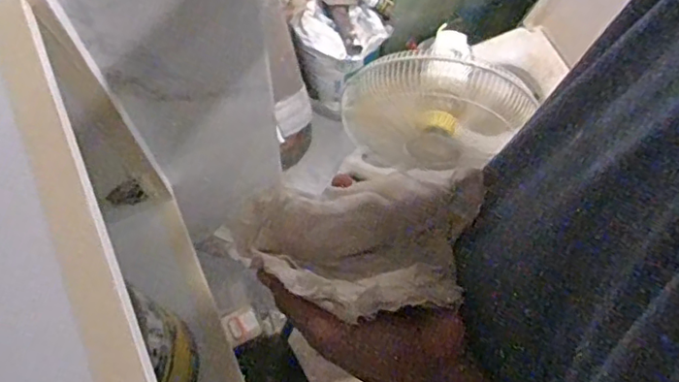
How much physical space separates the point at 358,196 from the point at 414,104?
2.736 ft

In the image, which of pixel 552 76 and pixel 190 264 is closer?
pixel 190 264

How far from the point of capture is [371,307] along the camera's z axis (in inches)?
14.18

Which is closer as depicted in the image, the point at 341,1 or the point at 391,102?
the point at 391,102

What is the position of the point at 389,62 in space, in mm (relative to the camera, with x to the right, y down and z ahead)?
(98, -252, 1143)

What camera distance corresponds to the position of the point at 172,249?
730 mm

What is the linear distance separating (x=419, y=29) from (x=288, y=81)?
465 mm

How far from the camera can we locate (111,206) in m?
0.69

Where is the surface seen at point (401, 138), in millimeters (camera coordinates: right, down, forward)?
(137, -117, 1294)

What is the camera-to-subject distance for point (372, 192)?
0.40 metres

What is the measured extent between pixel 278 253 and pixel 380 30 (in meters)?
1.57

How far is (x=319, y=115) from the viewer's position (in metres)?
2.01

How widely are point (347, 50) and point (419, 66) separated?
768 millimetres

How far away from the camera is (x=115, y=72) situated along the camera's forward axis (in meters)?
0.54

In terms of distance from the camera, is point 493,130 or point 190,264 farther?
point 493,130

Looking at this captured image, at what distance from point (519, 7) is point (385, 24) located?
440 millimetres

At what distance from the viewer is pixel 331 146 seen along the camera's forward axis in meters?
2.00

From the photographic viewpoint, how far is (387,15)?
6.153 feet

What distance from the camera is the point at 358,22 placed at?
1897 millimetres

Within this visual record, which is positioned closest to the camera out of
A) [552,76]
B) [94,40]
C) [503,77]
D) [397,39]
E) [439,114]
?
[94,40]

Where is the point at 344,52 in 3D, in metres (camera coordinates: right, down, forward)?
(0.017, -0.443, 1.866)

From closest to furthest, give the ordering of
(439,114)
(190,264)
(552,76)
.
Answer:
(190,264) → (439,114) → (552,76)

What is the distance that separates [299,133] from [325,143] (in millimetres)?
98
